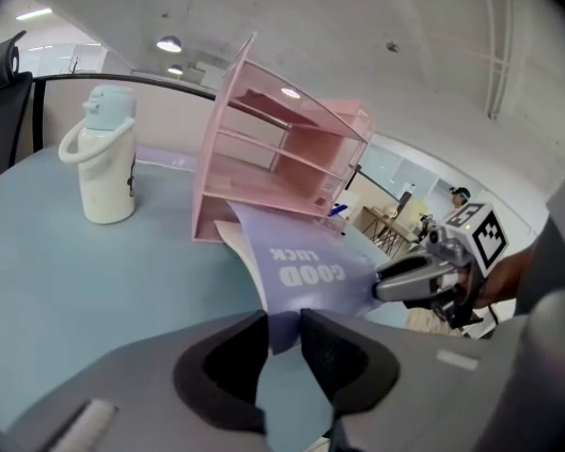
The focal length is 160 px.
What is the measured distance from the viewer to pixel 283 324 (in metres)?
0.102

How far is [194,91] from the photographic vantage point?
45.3 centimetres

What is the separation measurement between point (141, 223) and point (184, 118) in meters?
0.520

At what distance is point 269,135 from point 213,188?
0.631m

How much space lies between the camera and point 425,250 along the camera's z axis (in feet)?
0.651

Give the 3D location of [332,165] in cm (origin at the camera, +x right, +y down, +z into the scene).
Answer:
(10.8, -13.1, 32.6)

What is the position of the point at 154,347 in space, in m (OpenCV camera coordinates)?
(-0.049, 0.046, 0.041)

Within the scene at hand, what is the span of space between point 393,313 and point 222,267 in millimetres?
360

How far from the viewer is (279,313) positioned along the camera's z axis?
10.3 centimetres

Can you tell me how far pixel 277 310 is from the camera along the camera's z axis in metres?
0.104

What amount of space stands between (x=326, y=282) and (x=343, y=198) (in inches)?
42.95

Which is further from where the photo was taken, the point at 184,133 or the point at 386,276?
the point at 184,133

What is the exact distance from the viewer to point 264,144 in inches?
7.40

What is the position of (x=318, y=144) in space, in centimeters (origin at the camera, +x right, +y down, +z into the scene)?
(8.7, -19.3, 35.5)

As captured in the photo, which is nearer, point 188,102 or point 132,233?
point 132,233

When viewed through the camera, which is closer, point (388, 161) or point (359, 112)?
point (359, 112)

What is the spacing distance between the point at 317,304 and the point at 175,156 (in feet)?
2.071

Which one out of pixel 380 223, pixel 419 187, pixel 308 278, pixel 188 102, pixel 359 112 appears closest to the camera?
pixel 308 278

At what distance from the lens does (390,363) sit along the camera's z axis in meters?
0.035

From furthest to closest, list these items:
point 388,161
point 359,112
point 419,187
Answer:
point 388,161
point 419,187
point 359,112

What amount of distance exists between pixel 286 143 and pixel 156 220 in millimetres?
403

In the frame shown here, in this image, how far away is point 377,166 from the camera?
463.8 cm

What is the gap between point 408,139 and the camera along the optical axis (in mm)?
2732
